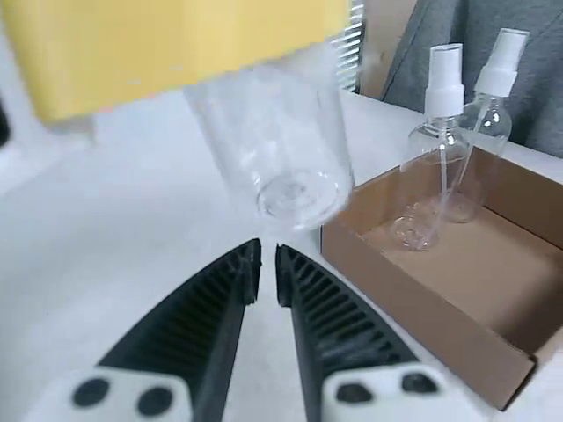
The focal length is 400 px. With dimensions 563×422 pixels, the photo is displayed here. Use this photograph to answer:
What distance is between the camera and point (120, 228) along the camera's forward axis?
36.9cm

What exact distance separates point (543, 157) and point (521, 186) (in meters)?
0.120

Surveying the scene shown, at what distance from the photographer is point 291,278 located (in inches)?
4.57

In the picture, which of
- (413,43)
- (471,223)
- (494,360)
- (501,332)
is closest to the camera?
(494,360)

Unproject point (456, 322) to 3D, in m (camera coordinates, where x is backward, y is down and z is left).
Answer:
(-0.210, 0.059, -0.088)

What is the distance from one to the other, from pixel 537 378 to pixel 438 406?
0.682ft

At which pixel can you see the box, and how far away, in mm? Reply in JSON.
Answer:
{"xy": [423, 289], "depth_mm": 222}

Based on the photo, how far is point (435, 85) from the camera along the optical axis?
0.735 ft

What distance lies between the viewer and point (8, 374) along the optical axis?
24.9 centimetres

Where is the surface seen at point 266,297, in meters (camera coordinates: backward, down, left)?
(-0.295, 0.064, 0.018)

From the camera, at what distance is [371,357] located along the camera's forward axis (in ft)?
0.282

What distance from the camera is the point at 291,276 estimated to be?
116 mm

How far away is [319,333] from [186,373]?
0.031 metres

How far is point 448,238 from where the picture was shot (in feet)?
1.088

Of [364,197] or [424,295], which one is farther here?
[364,197]

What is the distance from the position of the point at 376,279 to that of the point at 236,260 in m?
0.153

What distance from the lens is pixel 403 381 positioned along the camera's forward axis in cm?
7.8

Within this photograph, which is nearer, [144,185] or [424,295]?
[424,295]
